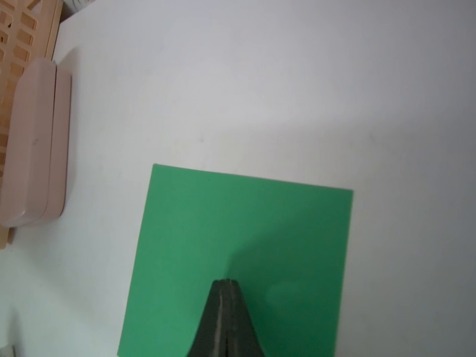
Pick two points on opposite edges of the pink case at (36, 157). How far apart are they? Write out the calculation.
Real size: about 15.3 cm
Opposite edges: (29, 224), (47, 60)
Size in the image = sqrt((47 - 29)^2 + (224 - 60)^2) = 165 px
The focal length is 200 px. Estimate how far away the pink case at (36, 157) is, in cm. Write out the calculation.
Depth = focal length * real size / size in the image = 200 * 15.3 / 165 = 18.5 cm
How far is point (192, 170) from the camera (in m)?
0.119
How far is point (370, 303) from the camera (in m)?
0.072
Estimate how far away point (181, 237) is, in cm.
11.6
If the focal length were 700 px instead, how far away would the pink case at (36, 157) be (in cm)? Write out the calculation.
Depth = focal length * real size / size in the image = 700 * 15.3 / 165 = 64.9 cm
